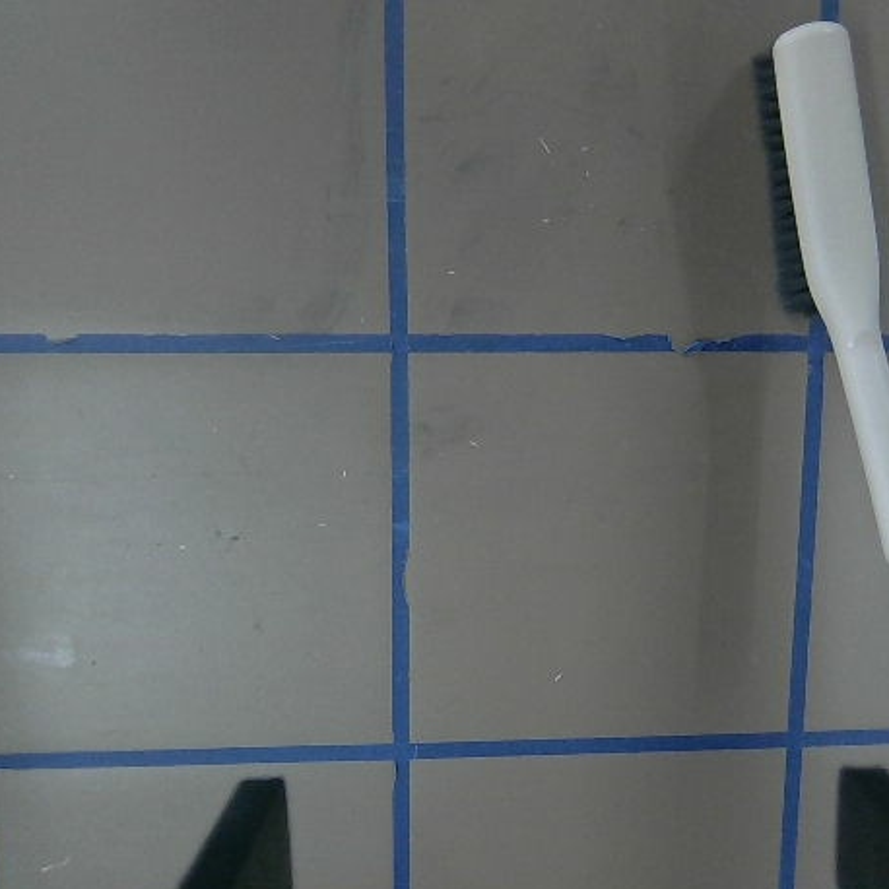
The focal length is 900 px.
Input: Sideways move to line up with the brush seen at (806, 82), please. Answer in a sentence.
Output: The arm's lateral step to align the jaws with the brush is 143 mm right.
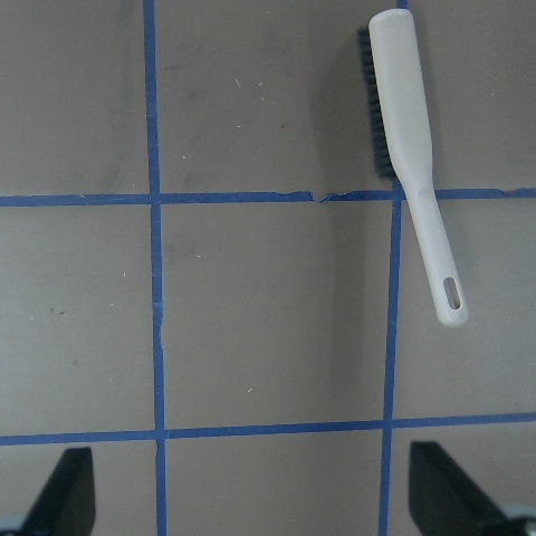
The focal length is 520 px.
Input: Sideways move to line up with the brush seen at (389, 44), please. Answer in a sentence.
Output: The arm's lateral step to align the jaws with the brush is 140 mm right.
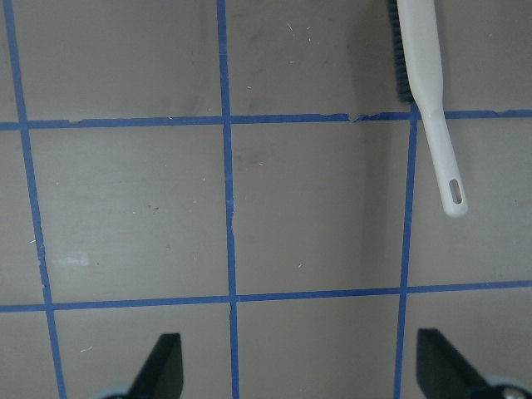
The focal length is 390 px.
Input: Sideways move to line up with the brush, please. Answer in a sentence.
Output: The arm's lateral step to align the jaws with the brush is 144 mm right.
